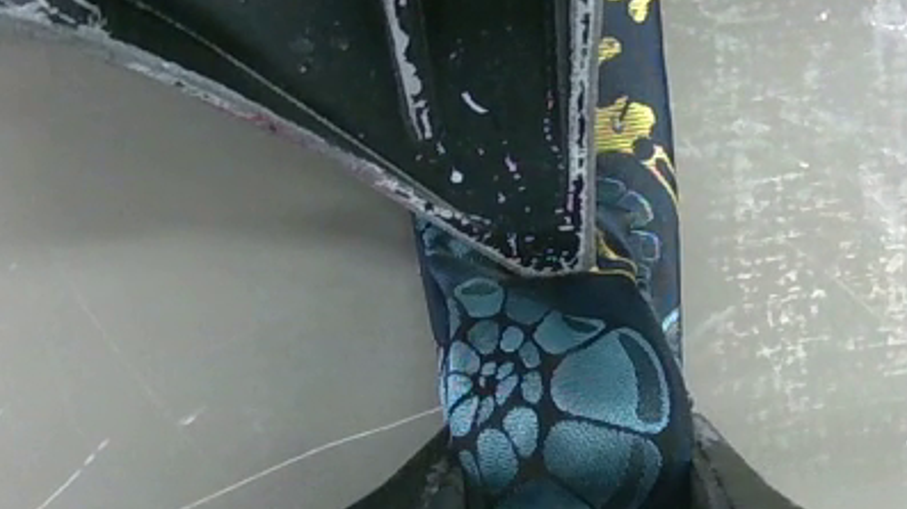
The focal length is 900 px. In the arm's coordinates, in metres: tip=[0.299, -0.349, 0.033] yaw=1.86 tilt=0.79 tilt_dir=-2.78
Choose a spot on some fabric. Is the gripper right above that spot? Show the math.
Fabric: pixel (565, 400)
Going straight down, the gripper lands at: (579, 437)
Offset right in the image ≈ 0.001 m
Offset up in the image ≈ 0.011 m
Image right, in the arm's axes = (cos(yaw), sin(yaw)) = (cos(1.86), sin(1.86)) = (-0.285, 0.958)
Image up, in the arm's axes = (-sin(yaw), cos(yaw)) = (-0.958, -0.285)
Move = offset right * image right + offset up * image up = 0.001 * (-0.285, 0.958) + 0.011 * (-0.958, -0.285) = (-0.011, -0.002) m
Target = tip + move = (0.299, -0.349) + (-0.011, -0.002) = (0.288, -0.351) m
Distance to move = sqrt((-0.011)^2 + (-0.002)^2) = 0.011 m
Lined up (within 0.02 m)? 0.011 < 0.02, so yes
